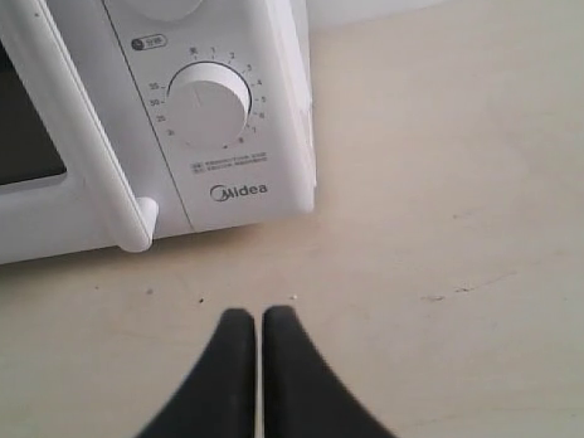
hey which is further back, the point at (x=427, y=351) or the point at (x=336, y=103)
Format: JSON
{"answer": "point at (x=336, y=103)"}
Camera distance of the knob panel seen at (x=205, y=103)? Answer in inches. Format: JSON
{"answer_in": 12.8}
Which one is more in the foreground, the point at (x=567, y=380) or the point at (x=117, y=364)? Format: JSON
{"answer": "point at (x=567, y=380)"}
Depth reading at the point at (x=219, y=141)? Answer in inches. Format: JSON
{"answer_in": 13.4}
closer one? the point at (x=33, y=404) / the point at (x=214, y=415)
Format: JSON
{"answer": "point at (x=214, y=415)"}
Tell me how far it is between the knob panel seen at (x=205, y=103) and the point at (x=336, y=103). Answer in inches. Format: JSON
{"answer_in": 8.7}
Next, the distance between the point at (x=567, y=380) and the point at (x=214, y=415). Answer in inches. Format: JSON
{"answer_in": 10.0}
